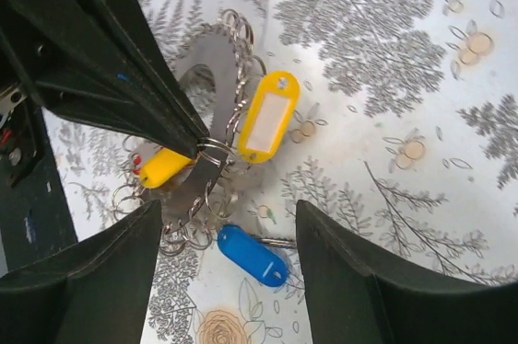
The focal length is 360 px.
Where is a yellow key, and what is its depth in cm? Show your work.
Pixel: (274, 102)
Endpoints: (249, 162), (286, 73)
Apparent span = √((286 - 249)² + (162 - 73)²) = 96 px
Real span ≈ 4.8 cm
Distance = focal length × real span / apparent span = 360 × 4.8 / 96 = 18.0 cm
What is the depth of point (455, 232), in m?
0.17
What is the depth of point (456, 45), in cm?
18.2
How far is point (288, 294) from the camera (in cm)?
21.3
